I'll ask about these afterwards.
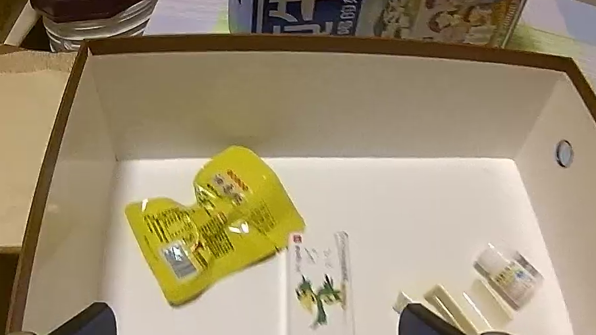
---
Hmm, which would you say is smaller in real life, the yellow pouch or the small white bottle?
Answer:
The small white bottle.
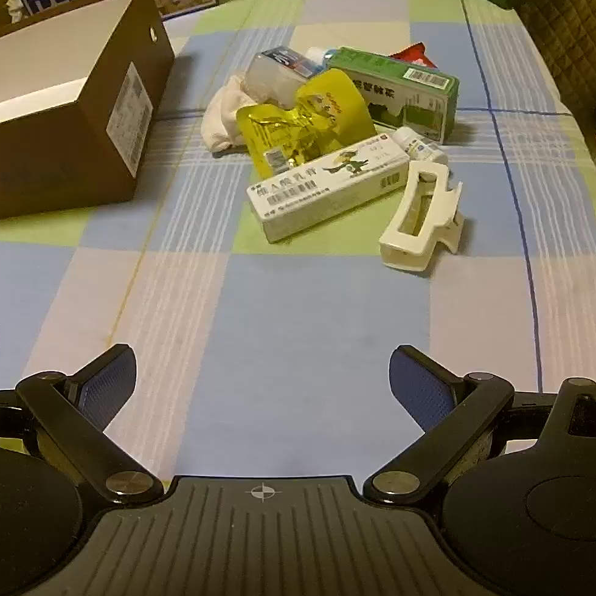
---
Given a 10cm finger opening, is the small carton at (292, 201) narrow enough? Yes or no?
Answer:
Yes.
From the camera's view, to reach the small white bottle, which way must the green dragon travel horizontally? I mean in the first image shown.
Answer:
Right.
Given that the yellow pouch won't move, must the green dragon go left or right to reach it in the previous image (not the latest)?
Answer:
Left.
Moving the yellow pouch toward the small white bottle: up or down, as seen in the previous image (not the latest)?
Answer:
Down.
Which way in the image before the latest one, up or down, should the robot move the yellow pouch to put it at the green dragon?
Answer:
Down.
